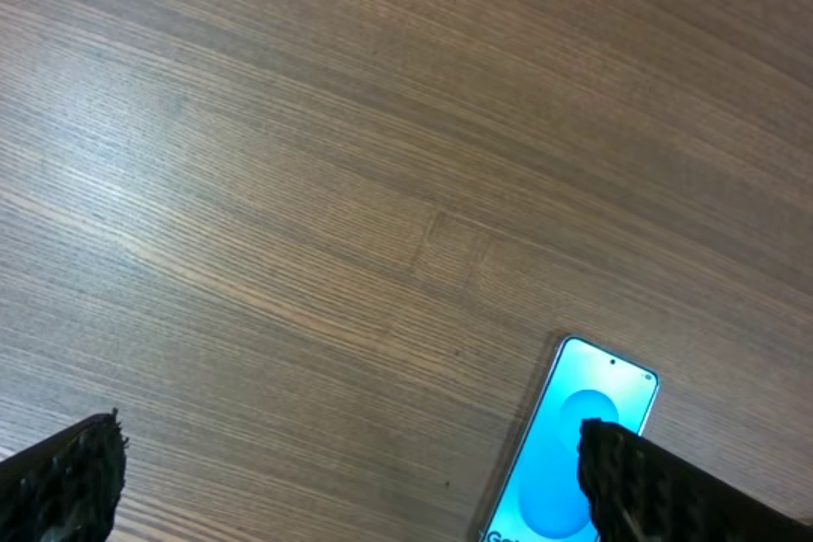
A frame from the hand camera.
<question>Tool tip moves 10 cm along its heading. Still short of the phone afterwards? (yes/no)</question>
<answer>yes</answer>
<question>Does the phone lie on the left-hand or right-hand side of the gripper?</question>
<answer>right</answer>
